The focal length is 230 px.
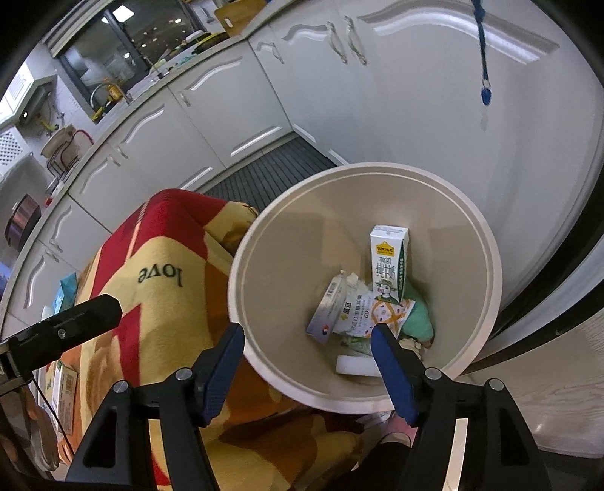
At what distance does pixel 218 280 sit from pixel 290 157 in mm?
1072

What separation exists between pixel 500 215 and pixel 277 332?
342mm

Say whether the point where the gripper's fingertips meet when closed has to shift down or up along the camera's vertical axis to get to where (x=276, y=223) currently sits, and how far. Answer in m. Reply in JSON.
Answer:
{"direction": "up", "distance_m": 0.092}

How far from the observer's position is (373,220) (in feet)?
1.051

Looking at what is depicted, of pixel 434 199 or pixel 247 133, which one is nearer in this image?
pixel 434 199

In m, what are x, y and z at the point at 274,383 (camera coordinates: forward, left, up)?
(0.166, 0.023, -0.090)

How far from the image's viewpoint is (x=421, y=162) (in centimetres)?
35.9

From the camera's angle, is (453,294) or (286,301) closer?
(453,294)

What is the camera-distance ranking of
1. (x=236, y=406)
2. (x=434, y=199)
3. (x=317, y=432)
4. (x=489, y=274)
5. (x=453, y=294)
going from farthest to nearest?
(x=317, y=432) > (x=453, y=294) > (x=434, y=199) > (x=236, y=406) > (x=489, y=274)

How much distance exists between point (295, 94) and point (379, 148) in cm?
55.7

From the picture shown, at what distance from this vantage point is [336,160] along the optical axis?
2.772 feet

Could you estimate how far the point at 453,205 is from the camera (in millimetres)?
200

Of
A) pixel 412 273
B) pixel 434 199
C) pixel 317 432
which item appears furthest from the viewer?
pixel 412 273

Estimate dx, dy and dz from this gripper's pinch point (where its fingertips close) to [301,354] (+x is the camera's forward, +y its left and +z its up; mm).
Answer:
(155, 3, -74)

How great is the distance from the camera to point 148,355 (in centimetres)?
14.5

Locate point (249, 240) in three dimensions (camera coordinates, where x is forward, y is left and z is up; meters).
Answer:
(0.260, 0.061, 0.032)

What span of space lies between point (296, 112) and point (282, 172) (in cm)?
32.0

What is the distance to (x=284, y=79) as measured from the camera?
2.430 ft

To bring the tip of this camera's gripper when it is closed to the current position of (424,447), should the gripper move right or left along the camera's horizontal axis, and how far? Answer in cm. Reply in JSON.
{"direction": "right", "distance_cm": 3.1}

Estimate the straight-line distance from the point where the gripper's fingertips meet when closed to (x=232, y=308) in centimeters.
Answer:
11.3

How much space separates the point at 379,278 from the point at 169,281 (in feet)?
0.931

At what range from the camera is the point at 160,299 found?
0.589 feet

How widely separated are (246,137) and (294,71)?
652 millimetres

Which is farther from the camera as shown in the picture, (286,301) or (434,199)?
(286,301)

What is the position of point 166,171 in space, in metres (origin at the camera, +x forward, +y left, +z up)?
(1.109, 0.802, 0.569)

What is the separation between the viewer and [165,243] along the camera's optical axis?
22.2 centimetres

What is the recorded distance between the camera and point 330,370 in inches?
13.17
